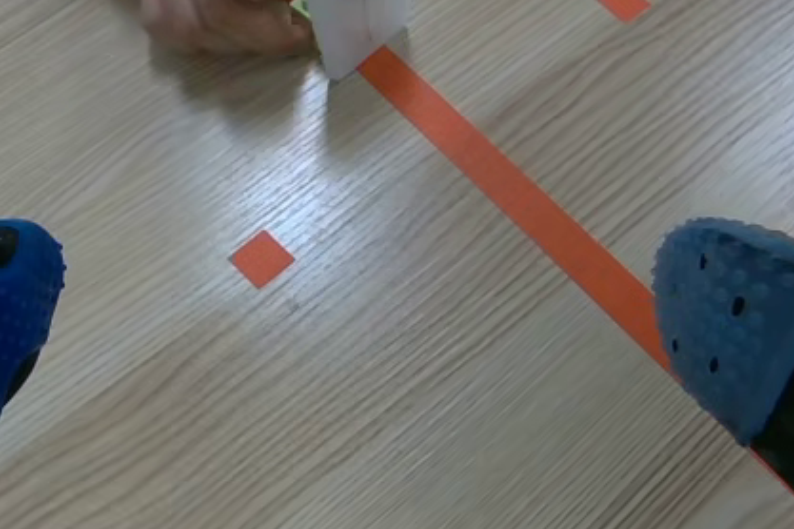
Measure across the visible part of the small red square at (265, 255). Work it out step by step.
Physical span ≈ 2.0 cm
Edges: (243, 275), (279, 244)
Apparent span = √((279 - 243)² + (275 - 244)²) = 48 px
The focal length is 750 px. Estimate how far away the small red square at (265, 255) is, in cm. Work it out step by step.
Distance from the camera = focal length × physical span / apparent span = 750 × 2.0 / 48 = 31.2 cm
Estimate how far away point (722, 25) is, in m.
0.351
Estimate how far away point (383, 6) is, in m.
0.334
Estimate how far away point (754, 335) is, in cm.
8.8
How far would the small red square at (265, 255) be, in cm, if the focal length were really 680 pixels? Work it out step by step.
Distance from the camera = focal length × physical span / apparent span = 680 × 2.0 / 48 = 28.3 cm
